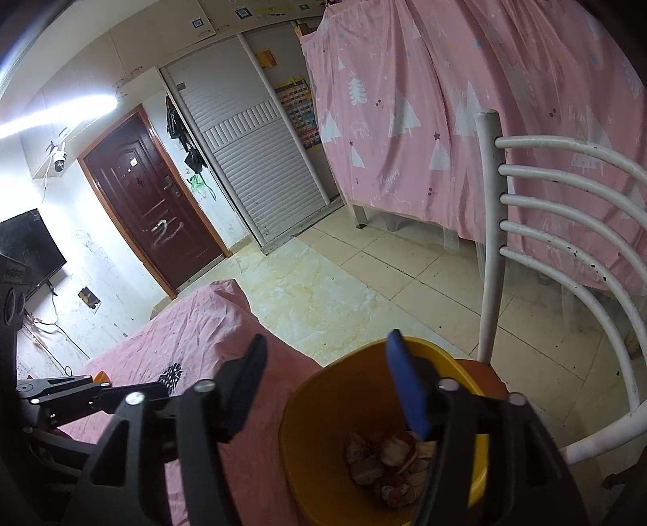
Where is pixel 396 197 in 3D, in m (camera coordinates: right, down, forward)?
(0.392, -0.428, 1.268)

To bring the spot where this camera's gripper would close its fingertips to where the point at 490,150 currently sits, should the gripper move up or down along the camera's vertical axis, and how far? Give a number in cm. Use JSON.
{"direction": "up", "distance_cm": 18.1}

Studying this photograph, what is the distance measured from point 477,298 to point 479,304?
37 millimetres

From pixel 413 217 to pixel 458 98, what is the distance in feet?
2.230

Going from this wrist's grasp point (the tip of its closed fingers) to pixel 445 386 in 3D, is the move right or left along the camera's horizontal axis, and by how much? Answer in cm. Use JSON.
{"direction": "right", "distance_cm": 4.0}

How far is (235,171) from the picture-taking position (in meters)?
1.798

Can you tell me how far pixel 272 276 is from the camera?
1.871 meters

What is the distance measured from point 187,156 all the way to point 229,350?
2.025 meters

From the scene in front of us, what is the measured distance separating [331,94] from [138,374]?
1.580 m

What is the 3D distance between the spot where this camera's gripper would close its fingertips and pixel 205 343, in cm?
16.8

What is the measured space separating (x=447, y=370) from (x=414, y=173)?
1.083m

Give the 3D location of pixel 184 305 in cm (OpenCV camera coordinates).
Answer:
(-20.9, 4.4, 32.7)

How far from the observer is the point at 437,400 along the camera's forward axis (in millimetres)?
69

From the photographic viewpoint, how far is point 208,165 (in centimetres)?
167.7

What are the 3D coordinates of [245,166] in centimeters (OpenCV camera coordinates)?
(-65.0, -90.0, 182.6)

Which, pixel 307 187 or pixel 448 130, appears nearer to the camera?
pixel 448 130

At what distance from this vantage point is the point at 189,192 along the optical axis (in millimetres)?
2164

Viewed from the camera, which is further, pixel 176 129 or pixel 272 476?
pixel 176 129

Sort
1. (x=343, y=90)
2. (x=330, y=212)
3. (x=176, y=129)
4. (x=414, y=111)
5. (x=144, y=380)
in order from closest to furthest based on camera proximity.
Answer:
(x=144, y=380) < (x=414, y=111) < (x=343, y=90) < (x=176, y=129) < (x=330, y=212)

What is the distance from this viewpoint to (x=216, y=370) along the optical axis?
0.198m

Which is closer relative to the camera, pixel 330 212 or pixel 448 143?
pixel 448 143

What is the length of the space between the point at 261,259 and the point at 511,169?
6.941 feet

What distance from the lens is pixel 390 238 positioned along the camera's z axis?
5.270 ft

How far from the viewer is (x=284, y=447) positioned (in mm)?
218

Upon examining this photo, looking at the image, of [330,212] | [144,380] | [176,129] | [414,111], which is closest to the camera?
[144,380]

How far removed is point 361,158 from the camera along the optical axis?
1.331 metres

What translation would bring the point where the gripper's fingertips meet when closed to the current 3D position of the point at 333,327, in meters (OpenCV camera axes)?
(0.044, 0.220, 1.108)
